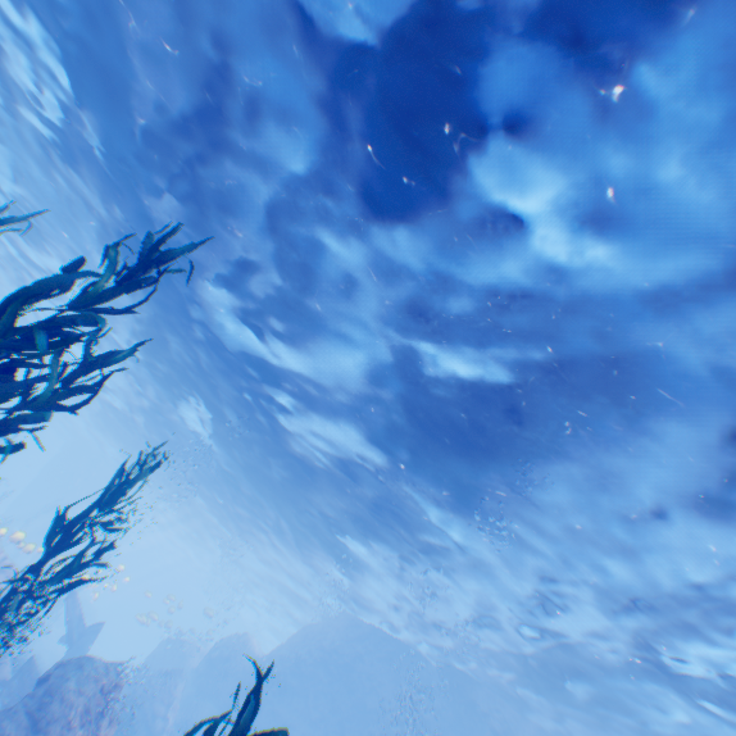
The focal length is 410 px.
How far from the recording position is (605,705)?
49.2 feet

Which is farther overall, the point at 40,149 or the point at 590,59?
the point at 40,149

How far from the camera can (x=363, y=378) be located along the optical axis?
11553 millimetres

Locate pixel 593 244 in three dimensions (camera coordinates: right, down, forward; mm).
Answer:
(3482, -1923, 6228)

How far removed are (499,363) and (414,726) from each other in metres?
22.2

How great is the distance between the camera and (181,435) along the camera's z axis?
2500cm

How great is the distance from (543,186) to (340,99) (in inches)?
152

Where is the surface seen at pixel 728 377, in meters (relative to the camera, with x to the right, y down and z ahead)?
(5.60, 0.14, 6.29)

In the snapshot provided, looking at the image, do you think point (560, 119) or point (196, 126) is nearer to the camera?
point (560, 119)

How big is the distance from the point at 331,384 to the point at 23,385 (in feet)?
27.2

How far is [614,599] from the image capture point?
36.5ft

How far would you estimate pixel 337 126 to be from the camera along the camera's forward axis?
24.4ft

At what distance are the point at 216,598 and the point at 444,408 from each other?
74.5 meters

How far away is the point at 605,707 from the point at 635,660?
453cm

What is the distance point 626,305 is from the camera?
650 centimetres

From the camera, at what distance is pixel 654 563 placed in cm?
952

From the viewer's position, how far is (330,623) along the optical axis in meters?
26.3

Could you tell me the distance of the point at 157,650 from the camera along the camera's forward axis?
28.5 meters

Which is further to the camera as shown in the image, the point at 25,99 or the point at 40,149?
the point at 40,149

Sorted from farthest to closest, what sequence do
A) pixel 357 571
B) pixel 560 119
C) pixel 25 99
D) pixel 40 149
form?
pixel 357 571 → pixel 40 149 → pixel 25 99 → pixel 560 119

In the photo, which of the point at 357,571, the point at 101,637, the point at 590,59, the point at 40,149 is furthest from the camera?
the point at 101,637

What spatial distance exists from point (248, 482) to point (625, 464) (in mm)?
19451

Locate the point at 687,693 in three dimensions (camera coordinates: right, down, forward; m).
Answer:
(9.03, 9.14, 11.77)
